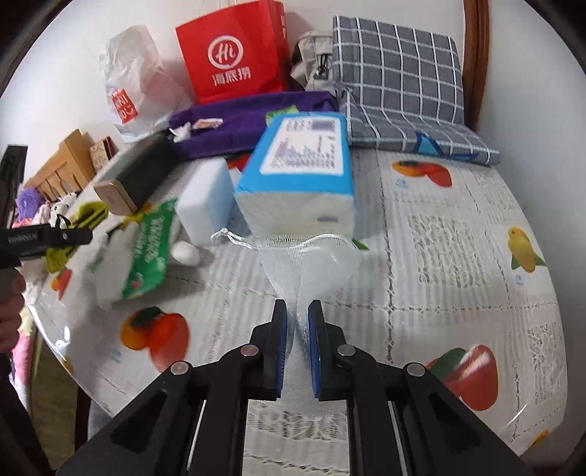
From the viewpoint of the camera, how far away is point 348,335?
0.143 meters

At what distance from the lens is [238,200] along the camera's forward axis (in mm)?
164

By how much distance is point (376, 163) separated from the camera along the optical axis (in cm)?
25.7

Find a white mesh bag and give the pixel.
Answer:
(311, 256)

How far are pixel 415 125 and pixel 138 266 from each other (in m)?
0.415

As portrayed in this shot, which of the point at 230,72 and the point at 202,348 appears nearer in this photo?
the point at 202,348

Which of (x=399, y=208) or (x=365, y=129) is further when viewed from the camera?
(x=365, y=129)

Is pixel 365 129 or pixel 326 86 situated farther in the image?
pixel 326 86

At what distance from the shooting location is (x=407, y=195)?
219 millimetres

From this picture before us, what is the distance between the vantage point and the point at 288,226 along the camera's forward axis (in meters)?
0.181

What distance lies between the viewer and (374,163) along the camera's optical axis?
0.256 meters

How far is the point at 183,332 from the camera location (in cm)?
15.4

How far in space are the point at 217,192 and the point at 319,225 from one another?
0.316 ft

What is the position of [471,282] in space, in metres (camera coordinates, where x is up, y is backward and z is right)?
(-0.029, -0.151, 0.150)

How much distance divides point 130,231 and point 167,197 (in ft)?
0.281

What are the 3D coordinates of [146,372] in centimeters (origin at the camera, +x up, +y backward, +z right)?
(-10.0, -13.2, -12.3)

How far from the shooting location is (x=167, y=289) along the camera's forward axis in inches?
7.04

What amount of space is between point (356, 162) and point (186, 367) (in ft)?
0.890
